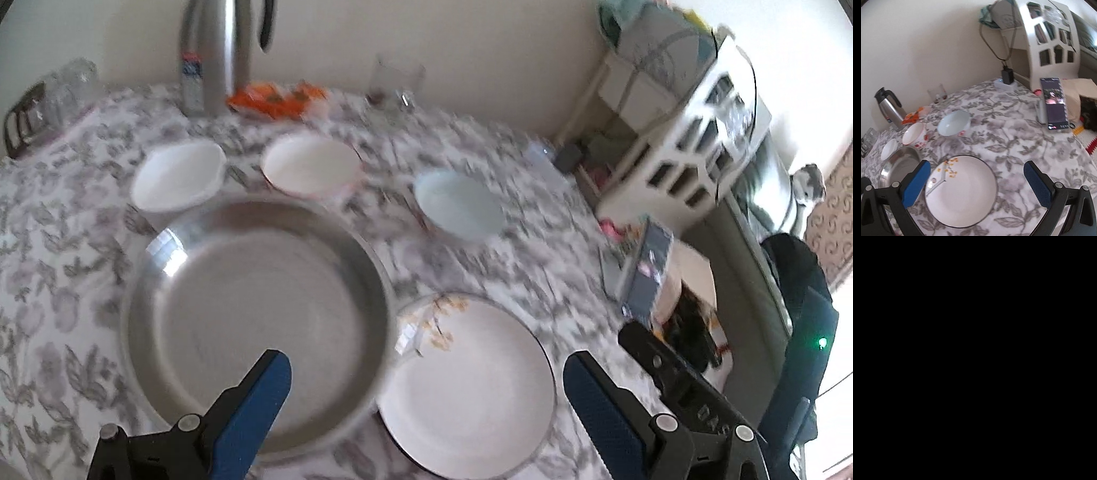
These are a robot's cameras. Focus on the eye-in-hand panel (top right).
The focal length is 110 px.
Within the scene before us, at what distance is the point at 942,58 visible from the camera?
1.779 ft

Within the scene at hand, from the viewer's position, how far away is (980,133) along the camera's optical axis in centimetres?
35.1

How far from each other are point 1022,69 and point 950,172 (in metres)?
0.679

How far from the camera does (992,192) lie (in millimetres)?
196

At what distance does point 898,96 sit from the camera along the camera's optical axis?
584mm

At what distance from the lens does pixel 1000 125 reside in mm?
348

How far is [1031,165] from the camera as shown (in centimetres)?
8.9

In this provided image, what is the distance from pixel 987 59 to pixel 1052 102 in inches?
18.51

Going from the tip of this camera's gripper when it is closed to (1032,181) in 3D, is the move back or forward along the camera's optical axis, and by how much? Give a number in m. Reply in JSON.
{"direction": "back", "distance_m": 0.046}

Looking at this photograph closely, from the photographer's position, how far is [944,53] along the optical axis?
1.727ft

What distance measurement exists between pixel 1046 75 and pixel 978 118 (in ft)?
1.173

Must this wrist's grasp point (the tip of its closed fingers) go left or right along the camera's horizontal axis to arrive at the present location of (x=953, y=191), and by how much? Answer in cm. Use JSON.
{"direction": "left", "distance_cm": 6.2}

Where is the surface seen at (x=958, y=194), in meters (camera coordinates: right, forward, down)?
(-0.049, 0.219, 0.185)

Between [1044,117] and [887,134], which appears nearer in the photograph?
[1044,117]

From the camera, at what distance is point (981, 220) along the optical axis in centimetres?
14.4

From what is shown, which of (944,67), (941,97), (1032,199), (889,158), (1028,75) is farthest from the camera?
(1028,75)

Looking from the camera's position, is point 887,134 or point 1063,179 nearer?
point 1063,179

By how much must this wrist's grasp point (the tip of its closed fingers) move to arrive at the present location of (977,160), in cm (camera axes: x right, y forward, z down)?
(-0.2, 12.9, 5.4)

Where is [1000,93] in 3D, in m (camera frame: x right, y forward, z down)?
(0.100, 0.495, -0.114)

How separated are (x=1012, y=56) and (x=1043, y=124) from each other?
1.551 ft

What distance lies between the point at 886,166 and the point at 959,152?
0.982 feet

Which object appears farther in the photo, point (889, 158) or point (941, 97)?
point (941, 97)

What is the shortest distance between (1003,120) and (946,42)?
51.4 cm

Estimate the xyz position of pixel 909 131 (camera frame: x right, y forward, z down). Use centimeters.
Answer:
(-29.2, 40.2, 5.2)

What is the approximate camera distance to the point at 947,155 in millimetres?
321

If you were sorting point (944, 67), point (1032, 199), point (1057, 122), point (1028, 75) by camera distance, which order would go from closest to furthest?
point (1032, 199) < point (1057, 122) < point (944, 67) < point (1028, 75)

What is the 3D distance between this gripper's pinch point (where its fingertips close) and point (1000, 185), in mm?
145
